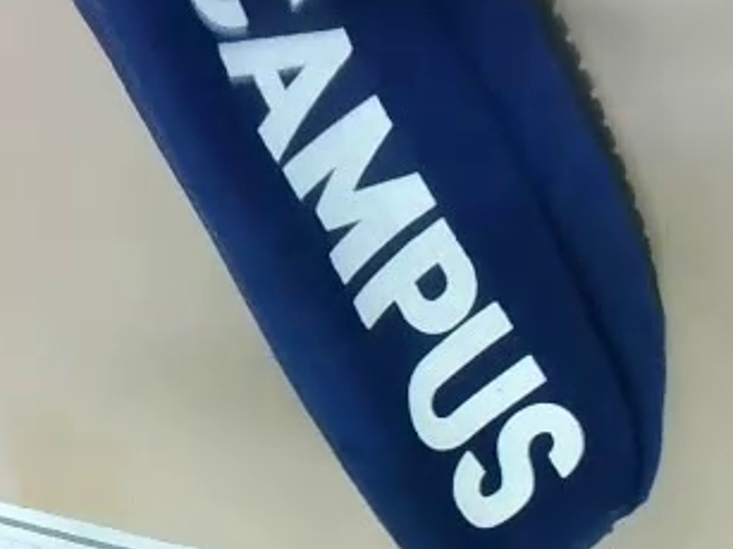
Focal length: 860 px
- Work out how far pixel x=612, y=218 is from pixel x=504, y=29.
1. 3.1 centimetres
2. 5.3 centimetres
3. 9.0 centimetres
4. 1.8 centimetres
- 2.
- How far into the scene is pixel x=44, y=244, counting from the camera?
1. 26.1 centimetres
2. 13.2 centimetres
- 1.
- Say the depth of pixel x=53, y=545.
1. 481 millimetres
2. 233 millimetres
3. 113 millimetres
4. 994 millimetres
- 1.
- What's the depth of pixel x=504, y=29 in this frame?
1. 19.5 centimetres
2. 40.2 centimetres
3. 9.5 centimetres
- 1.
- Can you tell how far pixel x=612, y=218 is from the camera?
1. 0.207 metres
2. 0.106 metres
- 1.
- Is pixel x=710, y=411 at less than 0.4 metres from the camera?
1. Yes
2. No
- 1.
